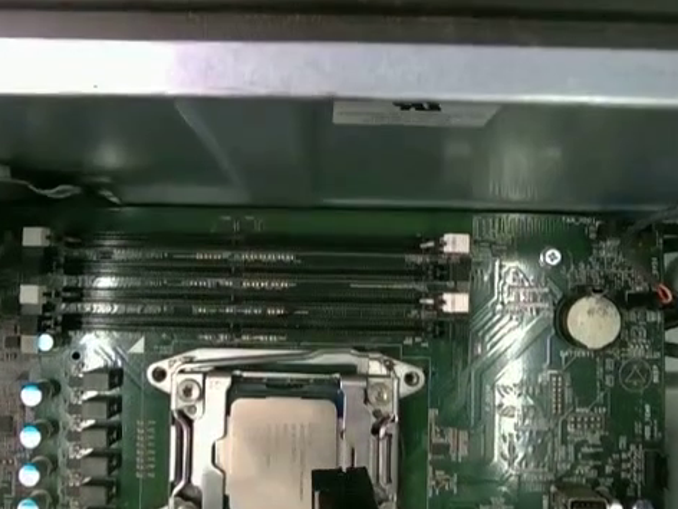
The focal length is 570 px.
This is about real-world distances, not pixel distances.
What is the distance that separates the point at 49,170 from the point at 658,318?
0.723ft

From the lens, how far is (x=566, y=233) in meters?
0.220

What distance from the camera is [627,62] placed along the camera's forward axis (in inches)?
2.66

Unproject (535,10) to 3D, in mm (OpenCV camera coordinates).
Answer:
(22, -28, 67)

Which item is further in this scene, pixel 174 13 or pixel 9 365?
pixel 9 365

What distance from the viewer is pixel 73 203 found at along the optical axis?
0.208 metres

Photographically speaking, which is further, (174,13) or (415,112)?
(415,112)

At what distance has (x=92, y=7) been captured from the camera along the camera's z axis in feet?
0.215

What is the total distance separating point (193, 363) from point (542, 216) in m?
0.140

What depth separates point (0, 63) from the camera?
0.064m

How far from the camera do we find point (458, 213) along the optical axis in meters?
0.212

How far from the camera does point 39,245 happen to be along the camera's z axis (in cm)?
19.2

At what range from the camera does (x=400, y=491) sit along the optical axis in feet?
0.690

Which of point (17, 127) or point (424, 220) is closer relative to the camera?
point (17, 127)

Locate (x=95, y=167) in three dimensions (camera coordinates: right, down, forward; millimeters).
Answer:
(-71, -25, 162)

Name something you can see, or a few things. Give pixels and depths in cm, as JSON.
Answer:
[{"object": "green motherboard", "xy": [527, 351], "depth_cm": 21.7}, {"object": "cpu", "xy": [277, 455], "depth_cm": 20.1}]

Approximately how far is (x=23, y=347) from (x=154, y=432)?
2.28 inches

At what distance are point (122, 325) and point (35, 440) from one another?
0.167ft
